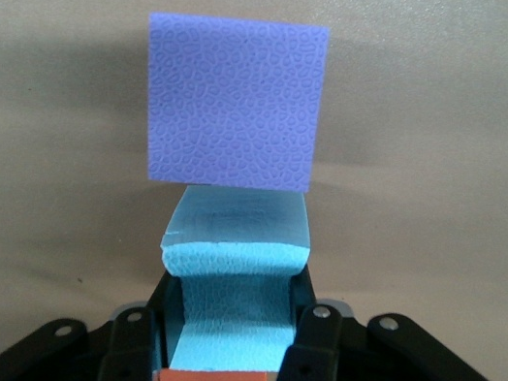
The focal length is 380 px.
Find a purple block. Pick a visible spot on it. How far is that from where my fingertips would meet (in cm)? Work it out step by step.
Where the fingertips would meet: at (238, 287), depth ≈ 16.4 cm
Purple block: at (236, 83), depth ≈ 12.5 cm
Forward = object depth - fingertip depth = 12.5 - 16.4 = -3.9 cm
Right of the fingertips ≈ 0.2 cm
Down from the fingertips ≈ -8.2 cm
Distance = √(forward² + right² + down²) = √((-3.9)² + 0.2² + (-8.2)²) = 9.1 cm
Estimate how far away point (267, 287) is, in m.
0.14
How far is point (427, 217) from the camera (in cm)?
20.4
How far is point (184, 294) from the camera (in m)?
0.14
